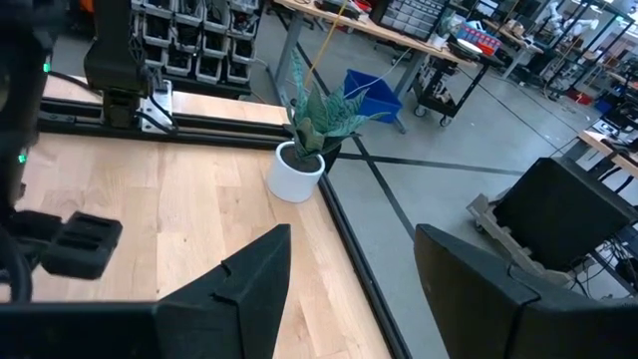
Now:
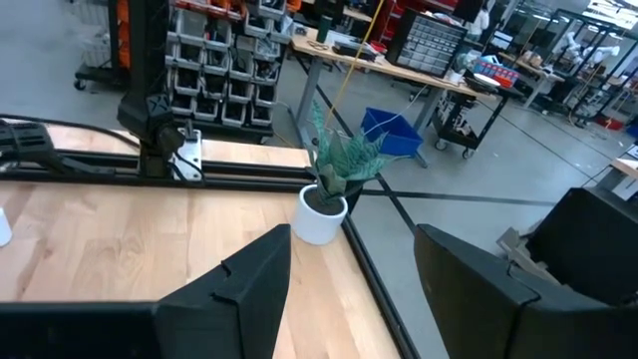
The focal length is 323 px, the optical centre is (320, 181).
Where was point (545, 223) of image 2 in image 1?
[513, 191]
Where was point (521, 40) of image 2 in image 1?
[506, 8]
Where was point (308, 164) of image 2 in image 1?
[286, 121]
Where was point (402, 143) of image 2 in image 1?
[381, 107]
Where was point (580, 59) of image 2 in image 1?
[560, 31]
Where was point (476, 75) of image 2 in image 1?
[459, 40]
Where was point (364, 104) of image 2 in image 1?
[345, 66]
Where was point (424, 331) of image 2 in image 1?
[393, 289]
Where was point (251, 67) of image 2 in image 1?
[227, 18]
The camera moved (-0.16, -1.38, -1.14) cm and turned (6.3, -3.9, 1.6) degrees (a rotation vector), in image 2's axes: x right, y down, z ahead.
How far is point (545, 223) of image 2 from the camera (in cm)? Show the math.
Same point in image 1: (513, 191)
Lens distortion: small
With the camera's turn undone = (513, 191) rotated by (-6.3, 3.9, -1.6) degrees = (547, 222)
Disparity in x = 547 - 545 = 2 px, too small to triangulate
Depth ≈ 201.6 cm
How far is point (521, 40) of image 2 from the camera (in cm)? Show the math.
Same point in image 1: (506, 8)
Lens distortion: small
With the camera's turn undone = (506, 8) rotated by (-6.3, 3.9, -1.6) degrees = (521, 40)
Disparity in x = 521 - 521 = 0 px, too small to triangulate
Depth ≈ 527.7 cm
